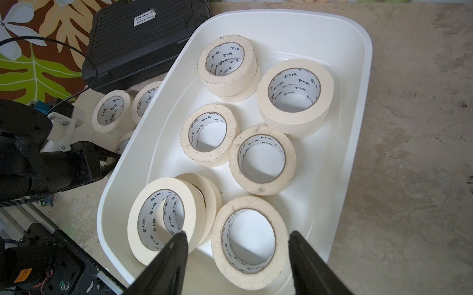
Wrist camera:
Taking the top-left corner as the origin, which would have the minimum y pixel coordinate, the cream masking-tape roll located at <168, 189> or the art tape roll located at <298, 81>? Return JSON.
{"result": "the art tape roll"}
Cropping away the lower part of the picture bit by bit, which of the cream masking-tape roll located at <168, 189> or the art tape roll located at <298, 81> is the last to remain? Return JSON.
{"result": "the art tape roll"}
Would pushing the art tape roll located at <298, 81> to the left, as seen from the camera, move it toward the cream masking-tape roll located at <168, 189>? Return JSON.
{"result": "yes"}
